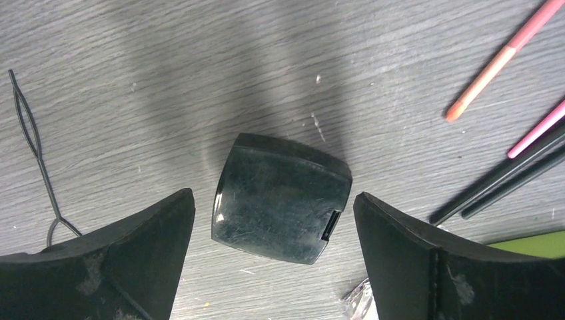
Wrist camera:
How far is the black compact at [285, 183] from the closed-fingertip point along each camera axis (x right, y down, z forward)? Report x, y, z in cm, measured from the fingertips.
[0.6, -0.9, -1.2]
